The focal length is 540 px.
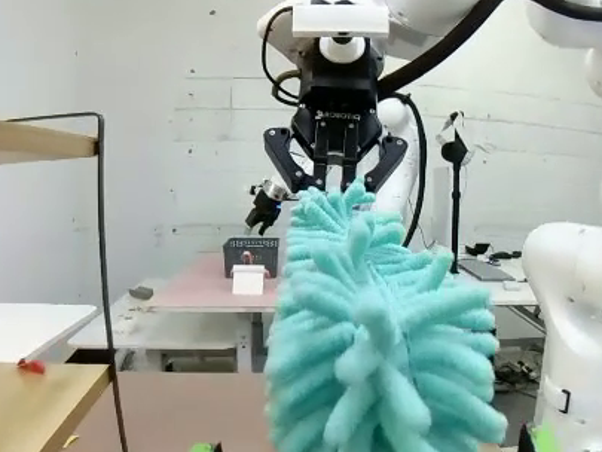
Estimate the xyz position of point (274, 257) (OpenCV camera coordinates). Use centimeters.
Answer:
(-10.5, 12.3, 209.6)

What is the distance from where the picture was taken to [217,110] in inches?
129.09

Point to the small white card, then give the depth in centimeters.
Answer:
(248, 280), 187.1 centimeters

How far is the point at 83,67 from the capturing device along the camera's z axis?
3175 millimetres

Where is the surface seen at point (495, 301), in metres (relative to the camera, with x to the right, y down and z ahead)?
(0.679, 0.254, 1.780)

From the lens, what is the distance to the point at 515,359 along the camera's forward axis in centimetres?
325.2

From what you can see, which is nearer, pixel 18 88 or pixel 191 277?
pixel 191 277

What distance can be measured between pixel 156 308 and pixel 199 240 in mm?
1698

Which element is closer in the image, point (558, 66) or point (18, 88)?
point (18, 88)

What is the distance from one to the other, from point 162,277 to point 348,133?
10.034 ft

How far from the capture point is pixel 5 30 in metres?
2.125

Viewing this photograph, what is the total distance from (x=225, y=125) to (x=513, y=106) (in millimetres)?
1886

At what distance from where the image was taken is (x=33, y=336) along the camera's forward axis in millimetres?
1000

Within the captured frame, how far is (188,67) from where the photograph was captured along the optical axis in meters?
3.236

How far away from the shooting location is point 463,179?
336.4cm

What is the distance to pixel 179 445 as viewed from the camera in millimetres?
582

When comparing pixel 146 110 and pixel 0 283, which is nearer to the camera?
pixel 0 283

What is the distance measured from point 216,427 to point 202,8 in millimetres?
3094
